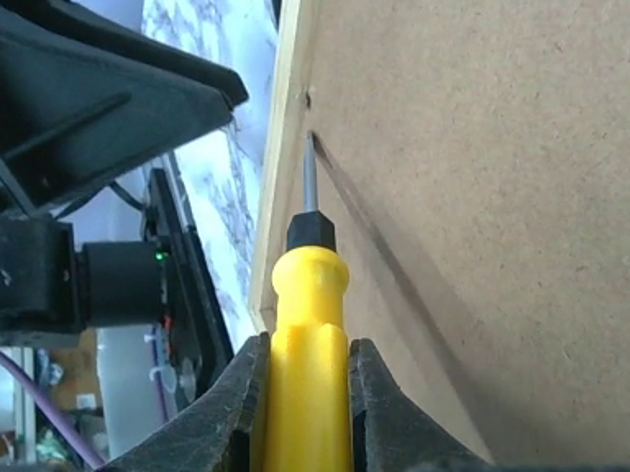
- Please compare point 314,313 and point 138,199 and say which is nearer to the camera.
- Point 314,313.
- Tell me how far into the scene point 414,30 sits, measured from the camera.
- 14.8 centimetres.
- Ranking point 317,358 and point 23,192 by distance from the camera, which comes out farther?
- Point 23,192.
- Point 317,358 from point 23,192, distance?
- 15.9 centimetres.
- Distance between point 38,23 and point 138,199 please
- 34.5 centimetres.
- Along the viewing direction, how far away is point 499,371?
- 12.7 centimetres.
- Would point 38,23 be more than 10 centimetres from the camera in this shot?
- Yes.
